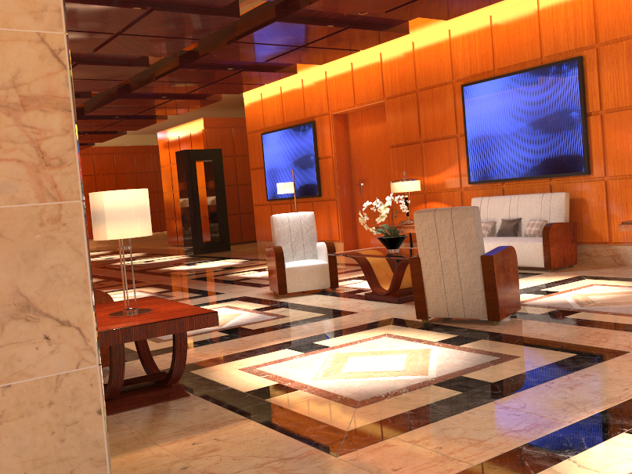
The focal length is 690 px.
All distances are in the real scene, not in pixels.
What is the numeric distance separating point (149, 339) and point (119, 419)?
236 cm

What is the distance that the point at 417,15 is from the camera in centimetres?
856

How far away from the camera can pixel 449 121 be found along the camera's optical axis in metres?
10.3

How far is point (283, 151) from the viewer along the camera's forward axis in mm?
14175

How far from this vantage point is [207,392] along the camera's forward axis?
4280mm

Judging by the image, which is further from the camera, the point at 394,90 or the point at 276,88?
the point at 276,88

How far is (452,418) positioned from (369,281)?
13.1ft

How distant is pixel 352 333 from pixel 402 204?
2348mm

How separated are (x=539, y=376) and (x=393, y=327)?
6.25ft

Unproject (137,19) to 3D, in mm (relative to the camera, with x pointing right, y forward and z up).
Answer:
(-2022, 7896, 2468)

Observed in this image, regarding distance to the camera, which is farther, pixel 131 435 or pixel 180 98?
pixel 180 98

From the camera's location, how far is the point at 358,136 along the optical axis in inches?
503

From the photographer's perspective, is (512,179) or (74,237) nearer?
(74,237)

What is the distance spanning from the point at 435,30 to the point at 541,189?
3.07 meters

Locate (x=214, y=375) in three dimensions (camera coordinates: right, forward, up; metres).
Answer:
(-0.68, 4.70, -0.93)

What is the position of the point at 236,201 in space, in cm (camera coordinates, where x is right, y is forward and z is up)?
(-221, 1930, 98)

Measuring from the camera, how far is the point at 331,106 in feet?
41.8

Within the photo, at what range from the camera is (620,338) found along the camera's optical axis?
15.4ft

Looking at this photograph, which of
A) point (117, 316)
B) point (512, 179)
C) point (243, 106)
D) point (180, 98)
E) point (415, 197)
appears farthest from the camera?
point (243, 106)

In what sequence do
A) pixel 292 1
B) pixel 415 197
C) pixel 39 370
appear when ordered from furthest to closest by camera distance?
pixel 415 197 > pixel 292 1 > pixel 39 370

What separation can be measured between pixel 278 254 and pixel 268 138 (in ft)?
22.9

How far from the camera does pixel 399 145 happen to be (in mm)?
11341

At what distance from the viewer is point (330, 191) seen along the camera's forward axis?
13.0m
